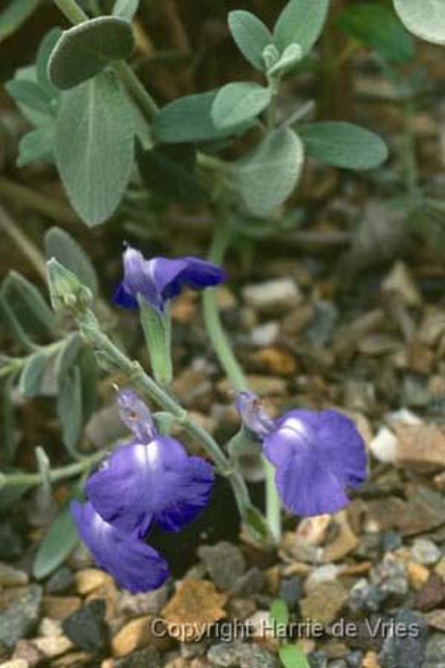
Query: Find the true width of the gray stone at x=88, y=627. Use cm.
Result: Around 0.9 cm
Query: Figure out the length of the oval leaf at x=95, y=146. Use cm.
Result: Around 3.1 cm
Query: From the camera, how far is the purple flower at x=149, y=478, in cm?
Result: Around 40.6 cm
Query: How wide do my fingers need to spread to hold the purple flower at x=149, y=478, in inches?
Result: Around 1.1 in
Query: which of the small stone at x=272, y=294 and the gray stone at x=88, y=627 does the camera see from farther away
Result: The small stone
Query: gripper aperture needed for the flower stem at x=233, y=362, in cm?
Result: Around 0.4 cm
